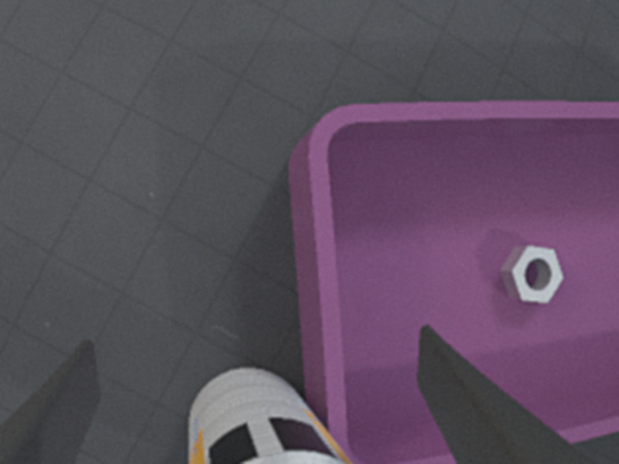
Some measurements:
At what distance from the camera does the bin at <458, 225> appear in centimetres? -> 30.7
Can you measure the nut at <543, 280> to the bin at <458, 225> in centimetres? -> 5.3
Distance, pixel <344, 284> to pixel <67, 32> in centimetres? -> 17.7
